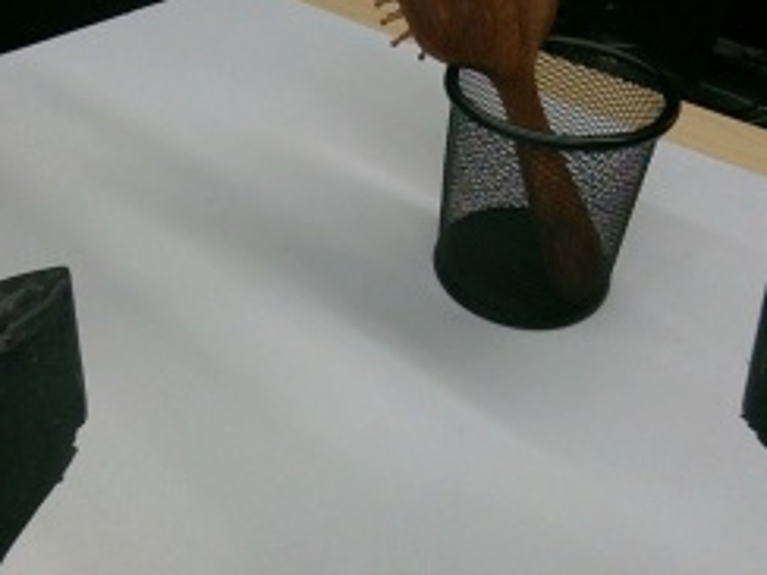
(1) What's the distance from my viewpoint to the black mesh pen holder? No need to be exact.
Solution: 0.26 metres
